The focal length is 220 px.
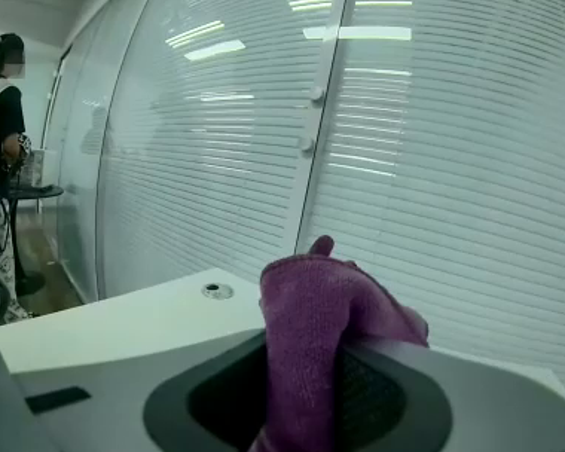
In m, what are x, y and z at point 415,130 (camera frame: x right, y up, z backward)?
(0.262, 0.188, -0.375)

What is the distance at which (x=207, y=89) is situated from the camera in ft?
1.954

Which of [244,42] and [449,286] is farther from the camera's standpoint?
[244,42]

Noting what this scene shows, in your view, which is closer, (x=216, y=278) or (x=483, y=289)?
(x=483, y=289)

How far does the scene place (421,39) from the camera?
0.333 metres

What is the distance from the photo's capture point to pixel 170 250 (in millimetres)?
726

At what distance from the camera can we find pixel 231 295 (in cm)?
47.0

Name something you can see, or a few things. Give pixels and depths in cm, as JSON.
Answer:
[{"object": "cloth", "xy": [304, 382], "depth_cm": 8.6}]

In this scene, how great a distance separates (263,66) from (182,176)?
1.330ft

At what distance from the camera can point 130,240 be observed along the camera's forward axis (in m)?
0.851

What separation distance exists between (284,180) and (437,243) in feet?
1.167

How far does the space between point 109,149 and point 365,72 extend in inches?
44.84

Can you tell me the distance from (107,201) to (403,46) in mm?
1272

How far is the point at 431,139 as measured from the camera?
36.3 cm

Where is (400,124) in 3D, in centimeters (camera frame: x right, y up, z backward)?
(23.6, 20.3, -38.7)

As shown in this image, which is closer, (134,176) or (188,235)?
(188,235)

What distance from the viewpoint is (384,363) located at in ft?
0.226

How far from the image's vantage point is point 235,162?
570 mm
